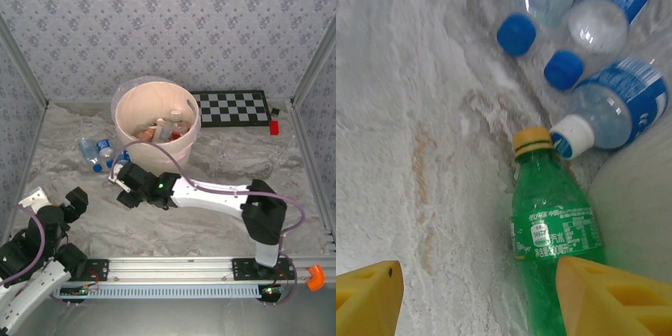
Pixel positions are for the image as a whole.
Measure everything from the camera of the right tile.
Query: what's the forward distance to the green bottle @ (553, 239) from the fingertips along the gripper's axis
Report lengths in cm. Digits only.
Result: 6.3
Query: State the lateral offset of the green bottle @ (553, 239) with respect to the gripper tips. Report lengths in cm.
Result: right: 4.6
